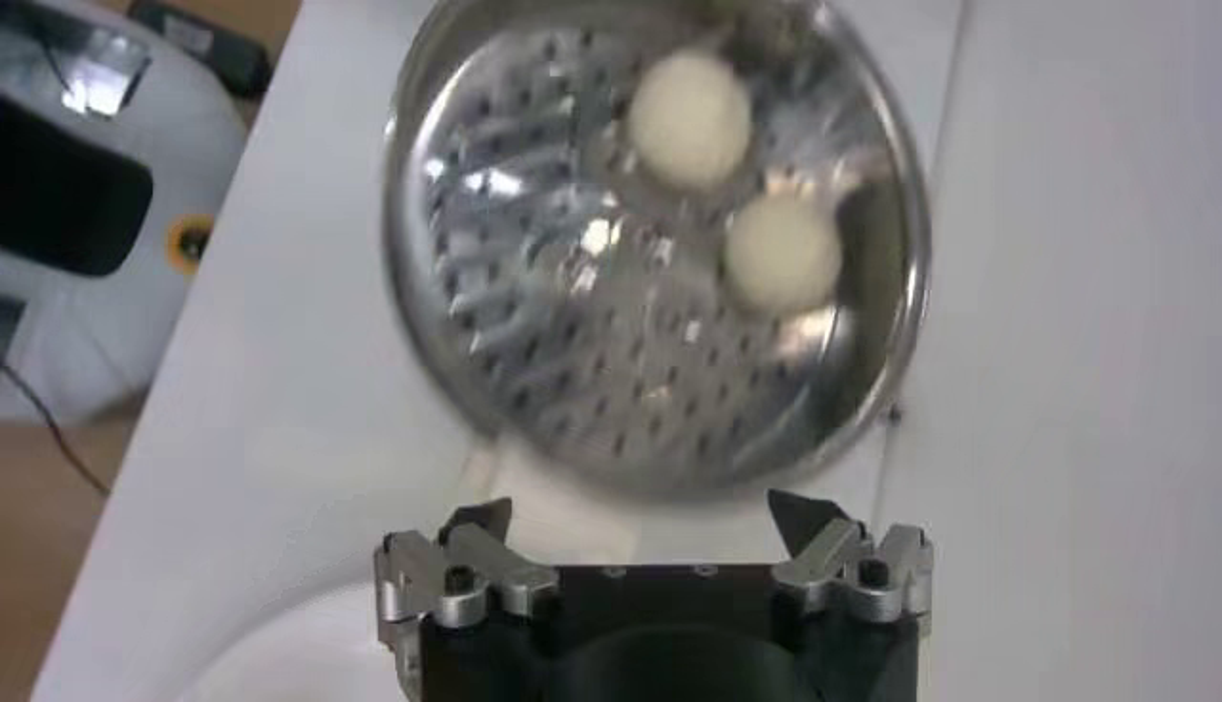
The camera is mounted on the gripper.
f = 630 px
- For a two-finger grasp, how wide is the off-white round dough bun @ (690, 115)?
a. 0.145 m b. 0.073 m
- b
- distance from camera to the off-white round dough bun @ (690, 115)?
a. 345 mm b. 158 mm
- a
